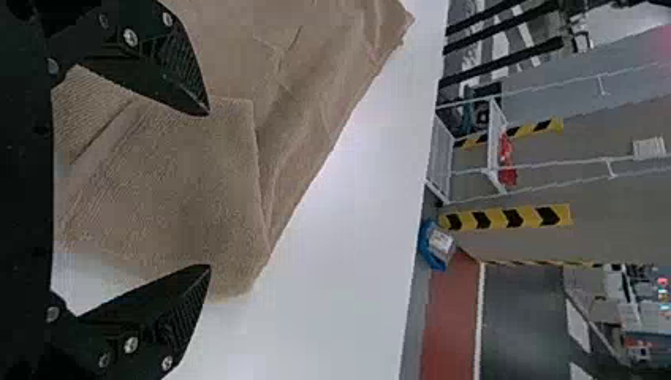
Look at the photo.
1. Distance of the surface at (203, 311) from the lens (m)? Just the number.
0.302
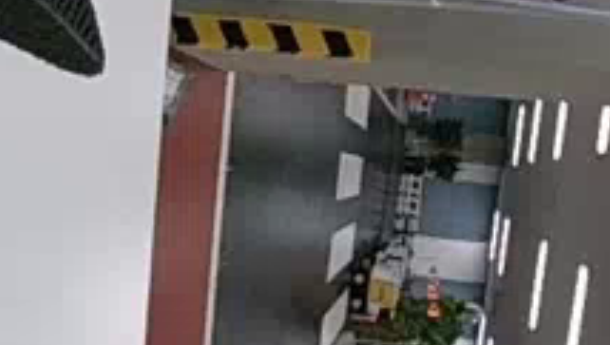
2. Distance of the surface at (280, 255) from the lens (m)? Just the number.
4.722
